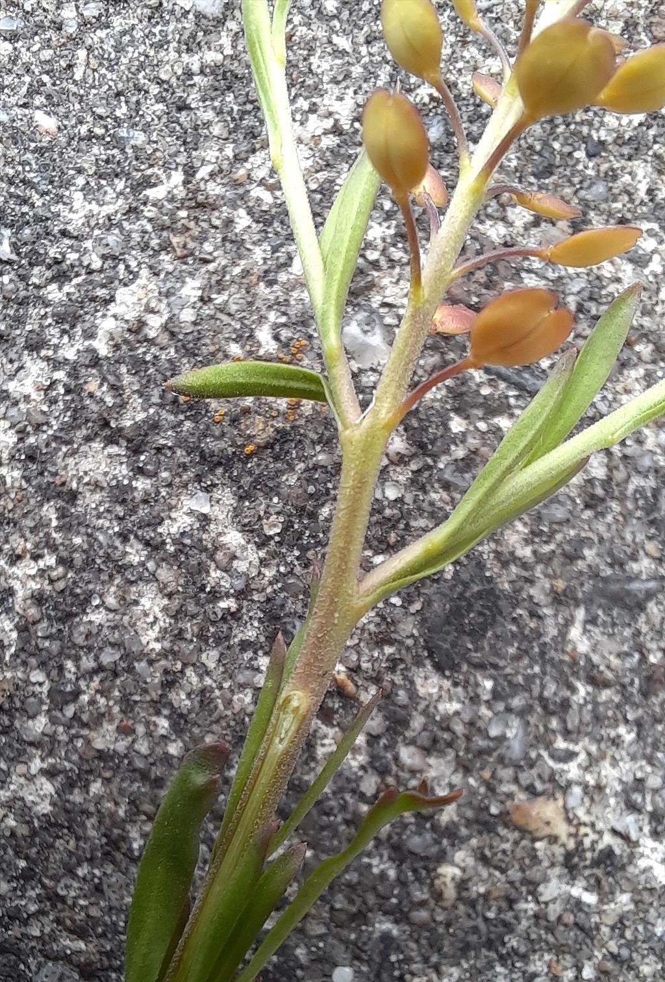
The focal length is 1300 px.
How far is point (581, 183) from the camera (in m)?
0.09
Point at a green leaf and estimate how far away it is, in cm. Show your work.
Location: (252, 740)
Edge pixels: (215, 859), (280, 631)
Span in pixels = √((280 - 215)² + (859 - 631)²) = 237 px
Actual span ≈ 1.3 cm
Depth = focal length · actual span / span in pixels = 1300 · 1.3 / 237 = 7.1 cm
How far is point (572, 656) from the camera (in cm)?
8.6
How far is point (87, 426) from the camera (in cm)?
9.1
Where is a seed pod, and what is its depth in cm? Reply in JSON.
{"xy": [395, 141], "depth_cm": 6.0}
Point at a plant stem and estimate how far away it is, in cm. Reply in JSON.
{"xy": [412, 248], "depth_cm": 6.4}
